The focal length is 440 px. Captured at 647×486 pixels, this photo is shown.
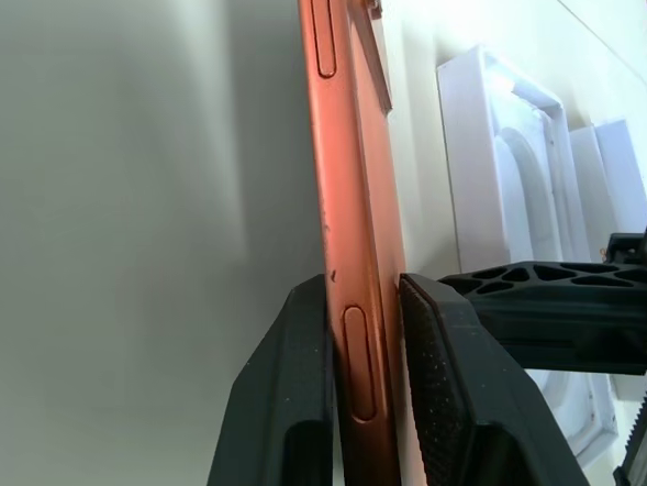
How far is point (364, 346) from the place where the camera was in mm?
71

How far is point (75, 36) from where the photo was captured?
95 mm

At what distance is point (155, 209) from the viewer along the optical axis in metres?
0.099

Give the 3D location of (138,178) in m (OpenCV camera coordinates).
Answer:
(-0.042, -0.015, 0.098)

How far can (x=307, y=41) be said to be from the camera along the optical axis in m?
0.076

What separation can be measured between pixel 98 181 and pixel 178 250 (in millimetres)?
22

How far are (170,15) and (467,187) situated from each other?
131 mm

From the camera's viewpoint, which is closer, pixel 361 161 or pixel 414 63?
pixel 361 161

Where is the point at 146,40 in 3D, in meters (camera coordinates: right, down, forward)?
(-0.043, -0.049, 0.105)

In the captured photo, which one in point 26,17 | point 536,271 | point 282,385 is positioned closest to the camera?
point 282,385

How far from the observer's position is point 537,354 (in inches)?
5.07

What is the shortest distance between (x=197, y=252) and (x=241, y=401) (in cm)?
5.1

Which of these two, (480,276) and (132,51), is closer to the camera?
(132,51)

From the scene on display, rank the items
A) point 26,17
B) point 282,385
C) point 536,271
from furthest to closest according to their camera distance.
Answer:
1. point 536,271
2. point 26,17
3. point 282,385

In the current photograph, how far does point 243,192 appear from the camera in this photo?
0.115m

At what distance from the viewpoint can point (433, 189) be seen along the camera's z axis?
0.181m

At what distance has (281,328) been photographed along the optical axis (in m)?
0.073

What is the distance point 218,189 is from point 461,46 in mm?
167

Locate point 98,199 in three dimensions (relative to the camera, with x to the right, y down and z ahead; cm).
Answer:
(-4.8, -0.9, 9.2)

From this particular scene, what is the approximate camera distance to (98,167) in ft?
0.307

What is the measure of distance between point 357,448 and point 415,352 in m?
0.020

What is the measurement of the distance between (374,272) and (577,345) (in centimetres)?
9.1

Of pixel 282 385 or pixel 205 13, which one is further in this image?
pixel 205 13
